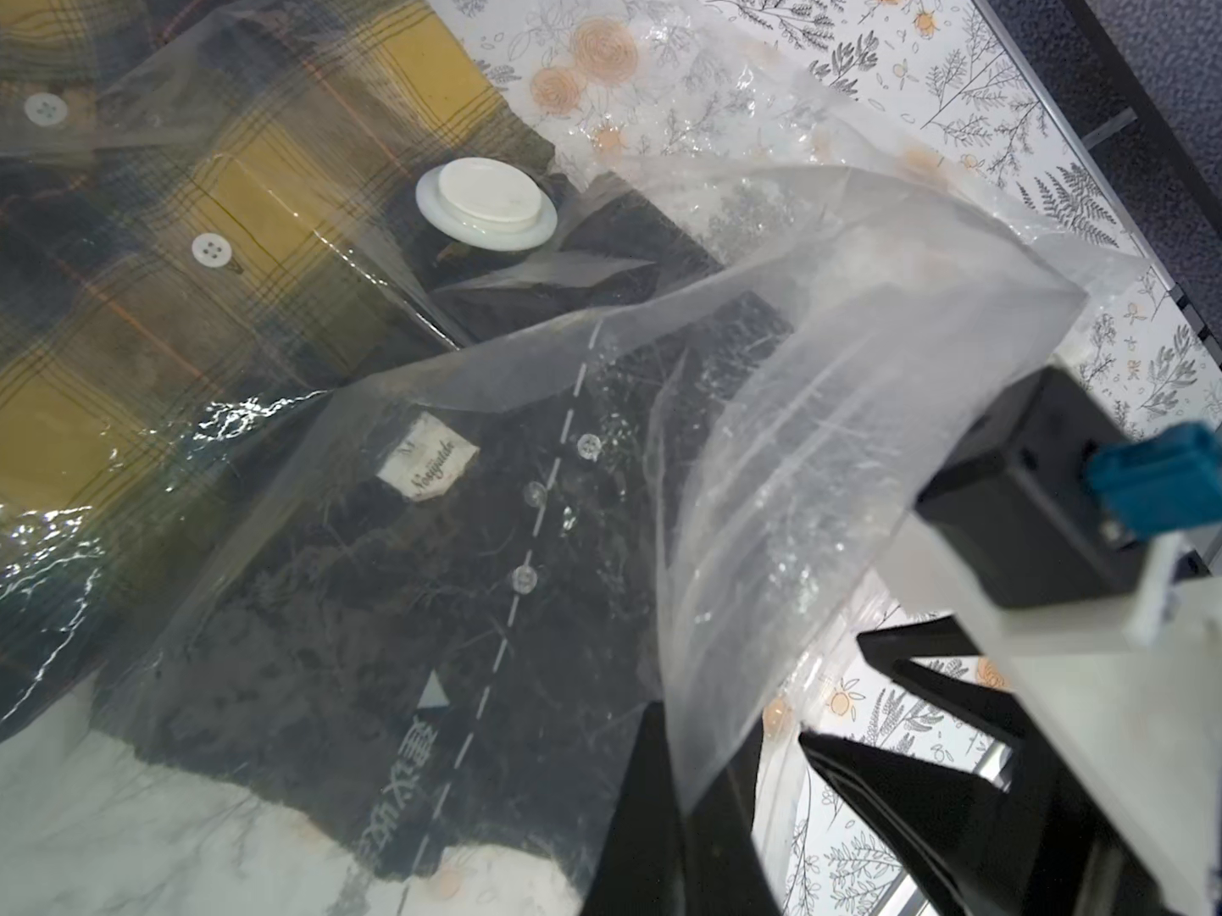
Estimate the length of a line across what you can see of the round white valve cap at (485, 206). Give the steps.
Physical size: about 4.0 cm
Endpoints: (478, 247), (494, 159)
Apparent size = sqrt((494 - 478)^2 + (247 - 159)^2) = 89 px
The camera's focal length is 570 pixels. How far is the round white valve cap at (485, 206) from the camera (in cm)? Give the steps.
Depth = focal length * physical size / apparent size = 570 * 4.0 / 89 = 25.6 cm
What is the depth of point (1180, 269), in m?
0.485
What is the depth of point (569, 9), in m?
0.330
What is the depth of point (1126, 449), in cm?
10.5
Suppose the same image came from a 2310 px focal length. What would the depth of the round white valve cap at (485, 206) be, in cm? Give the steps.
Depth = focal length * physical size / apparent size = 2310 * 4.0 / 89 = 103.8 cm
